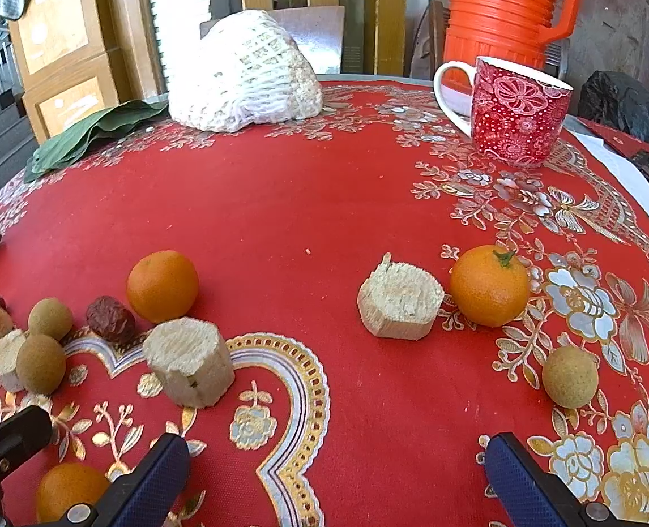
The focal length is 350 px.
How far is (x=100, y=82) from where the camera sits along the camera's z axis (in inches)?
31.27

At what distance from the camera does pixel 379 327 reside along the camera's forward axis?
13.1 centimetres

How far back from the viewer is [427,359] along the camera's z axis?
128mm

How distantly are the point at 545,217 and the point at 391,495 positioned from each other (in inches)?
8.08

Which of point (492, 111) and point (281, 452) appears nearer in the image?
point (281, 452)

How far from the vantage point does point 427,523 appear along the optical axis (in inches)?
3.24

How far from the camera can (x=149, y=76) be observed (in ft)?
2.834

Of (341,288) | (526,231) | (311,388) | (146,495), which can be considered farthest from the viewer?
(526,231)

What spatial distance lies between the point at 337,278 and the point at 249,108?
21.8 cm

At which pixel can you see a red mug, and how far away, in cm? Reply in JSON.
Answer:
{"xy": [517, 111], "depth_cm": 22.6}

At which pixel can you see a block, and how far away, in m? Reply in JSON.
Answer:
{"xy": [400, 298], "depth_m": 0.131}

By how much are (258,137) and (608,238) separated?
0.298 metres

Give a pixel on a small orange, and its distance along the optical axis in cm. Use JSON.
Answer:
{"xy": [66, 491], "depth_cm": 6.4}

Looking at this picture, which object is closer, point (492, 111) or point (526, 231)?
point (526, 231)

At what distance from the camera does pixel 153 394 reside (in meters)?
0.120

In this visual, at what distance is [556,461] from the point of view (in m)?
0.092

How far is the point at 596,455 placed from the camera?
0.090 m

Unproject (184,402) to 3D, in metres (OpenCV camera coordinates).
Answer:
(-0.052, 0.049, 0.113)

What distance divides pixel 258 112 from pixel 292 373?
0.264 metres

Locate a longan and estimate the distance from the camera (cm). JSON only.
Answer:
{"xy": [569, 376], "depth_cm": 10.1}

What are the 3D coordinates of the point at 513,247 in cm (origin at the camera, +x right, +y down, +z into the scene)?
(10.7, -1.4, 18.1)
